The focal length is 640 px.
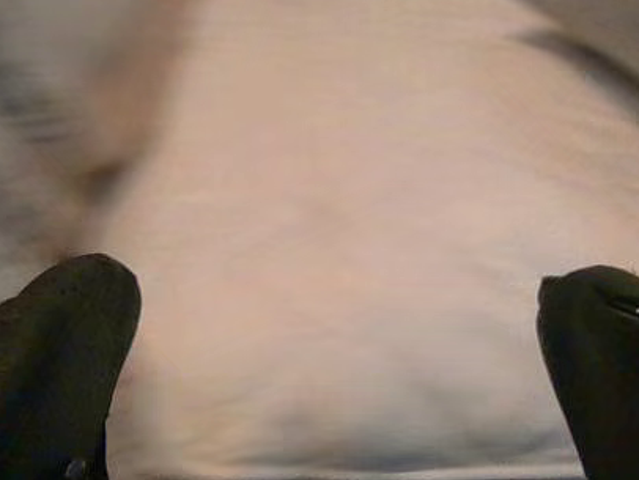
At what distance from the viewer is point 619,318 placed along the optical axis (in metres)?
0.082

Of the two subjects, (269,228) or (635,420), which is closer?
(635,420)

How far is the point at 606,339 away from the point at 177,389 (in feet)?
1.051

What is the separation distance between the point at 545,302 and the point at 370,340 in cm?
29.2

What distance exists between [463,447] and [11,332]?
344 millimetres

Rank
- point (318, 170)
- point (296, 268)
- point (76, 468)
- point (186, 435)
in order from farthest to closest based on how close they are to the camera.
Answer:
point (318, 170), point (296, 268), point (186, 435), point (76, 468)

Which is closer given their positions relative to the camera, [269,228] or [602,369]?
[602,369]

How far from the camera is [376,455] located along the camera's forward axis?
375mm

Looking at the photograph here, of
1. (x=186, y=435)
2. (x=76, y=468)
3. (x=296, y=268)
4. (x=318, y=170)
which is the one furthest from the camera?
(x=318, y=170)

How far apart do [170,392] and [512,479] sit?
206 mm

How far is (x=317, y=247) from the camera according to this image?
45.3 centimetres

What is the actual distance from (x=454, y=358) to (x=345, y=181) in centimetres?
18.8

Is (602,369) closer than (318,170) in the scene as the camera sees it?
Yes

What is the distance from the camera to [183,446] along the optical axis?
359 mm

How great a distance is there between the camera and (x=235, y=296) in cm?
42.2

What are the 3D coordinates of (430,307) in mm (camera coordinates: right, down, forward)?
(68, 42, 405)

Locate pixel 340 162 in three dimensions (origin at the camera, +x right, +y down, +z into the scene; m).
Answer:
(0.017, -0.064, 0.545)

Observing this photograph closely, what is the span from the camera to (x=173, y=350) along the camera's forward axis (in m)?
0.391

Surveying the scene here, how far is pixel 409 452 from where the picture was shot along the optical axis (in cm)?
37.6

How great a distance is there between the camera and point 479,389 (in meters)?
0.378

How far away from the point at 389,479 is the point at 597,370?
12.61 inches

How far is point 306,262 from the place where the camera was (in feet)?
1.449

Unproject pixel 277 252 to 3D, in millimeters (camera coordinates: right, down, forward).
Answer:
(-30, 9, 455)
